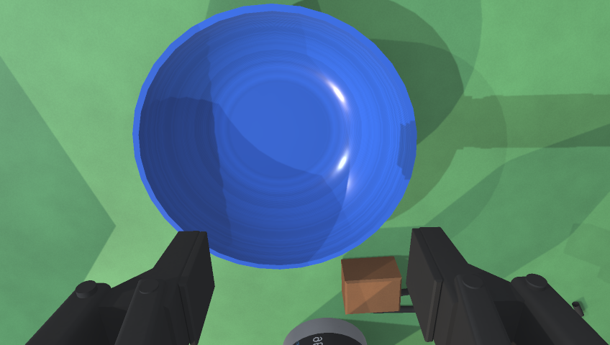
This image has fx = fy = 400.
how about the block, up or down from the gripper's centerline in the gripper cam? Return JSON. Answer: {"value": "down"}
How much should the end effector move right or left, up or down, and forward or back to get to the surface at column 35, row 307? Give it in inches. Round it. Return JSON. Count right and up and forward as positive. Answer: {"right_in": -8, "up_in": -6, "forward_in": 5}
Please report the left/right offset of the surface at column 137, row 200 from the gripper. Give it in inches. Round it. Return JSON. Positive means right. Answer: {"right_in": -4}
Is the block positioned to the left or right of the gripper in this frame? Return JSON. Answer: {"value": "right"}
How far do the arm's fingertips sit from the bowl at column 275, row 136? Give it in inches. Round it. Return JSON. Answer: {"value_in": 5}
Where does the surface at column 51, row 264 sit, left or right, with respect to the gripper? Return JSON. Answer: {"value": "left"}
In the gripper frame, how far must I translate up or down so I'm aligned with the surface at column 51, row 264? Give it in inches. Round it. Return JSON. Positive means up. Answer: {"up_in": -4}
